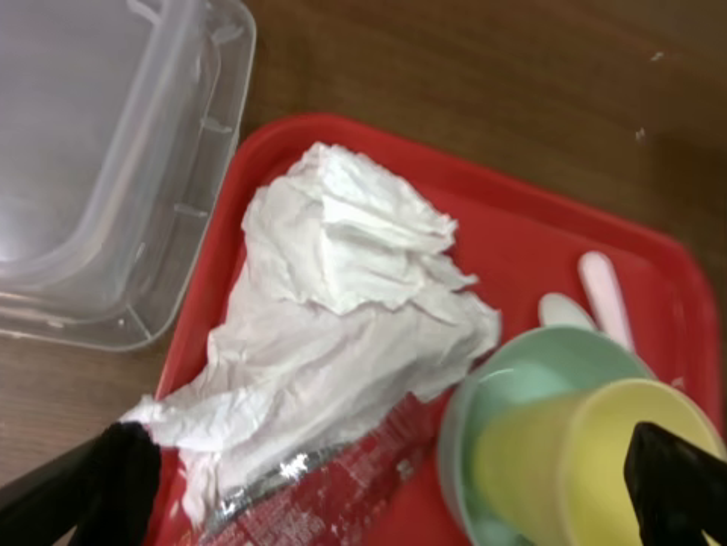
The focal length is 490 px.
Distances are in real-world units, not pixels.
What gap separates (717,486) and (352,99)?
258 millimetres

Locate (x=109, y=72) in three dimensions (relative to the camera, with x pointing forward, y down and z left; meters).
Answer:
(0.242, -0.096, 0.121)

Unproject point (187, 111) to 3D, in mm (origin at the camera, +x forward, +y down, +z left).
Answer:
(245, -79, 86)

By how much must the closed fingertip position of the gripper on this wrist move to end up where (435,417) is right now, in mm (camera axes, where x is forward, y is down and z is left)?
(143, 37, -31)

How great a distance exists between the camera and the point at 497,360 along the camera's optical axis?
8.40 inches

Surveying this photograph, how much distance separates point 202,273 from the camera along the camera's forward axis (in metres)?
0.220

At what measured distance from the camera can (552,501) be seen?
163 mm

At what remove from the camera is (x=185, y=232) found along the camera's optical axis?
231 millimetres

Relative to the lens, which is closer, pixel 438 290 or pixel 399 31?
pixel 438 290

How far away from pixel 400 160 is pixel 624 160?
0.565 ft

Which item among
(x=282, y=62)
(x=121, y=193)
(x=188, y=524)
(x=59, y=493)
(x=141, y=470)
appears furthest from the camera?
(x=282, y=62)

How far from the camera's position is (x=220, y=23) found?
26.2 centimetres

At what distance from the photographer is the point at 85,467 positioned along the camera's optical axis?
77 mm

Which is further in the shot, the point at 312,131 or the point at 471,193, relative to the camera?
the point at 471,193

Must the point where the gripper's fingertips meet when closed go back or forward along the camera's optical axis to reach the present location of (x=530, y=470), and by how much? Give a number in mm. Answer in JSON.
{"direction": "forward", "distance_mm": 82}

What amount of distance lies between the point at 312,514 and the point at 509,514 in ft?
0.263

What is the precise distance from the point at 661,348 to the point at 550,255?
0.093 meters

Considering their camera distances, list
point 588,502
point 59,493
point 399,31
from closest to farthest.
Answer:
point 59,493 → point 588,502 → point 399,31

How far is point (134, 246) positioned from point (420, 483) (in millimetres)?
171

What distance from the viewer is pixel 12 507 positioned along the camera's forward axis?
2.56 inches

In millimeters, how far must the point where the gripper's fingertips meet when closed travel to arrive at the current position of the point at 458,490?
114

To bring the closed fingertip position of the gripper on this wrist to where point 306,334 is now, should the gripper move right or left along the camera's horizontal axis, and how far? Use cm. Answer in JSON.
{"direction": "left", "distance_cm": 3.0}

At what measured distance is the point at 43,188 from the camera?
0.222 metres

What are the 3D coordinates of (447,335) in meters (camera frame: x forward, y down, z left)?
(0.234, 0.030, -0.041)

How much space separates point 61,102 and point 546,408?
25.3 cm

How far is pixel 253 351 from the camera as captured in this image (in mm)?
219

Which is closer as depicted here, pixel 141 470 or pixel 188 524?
pixel 141 470
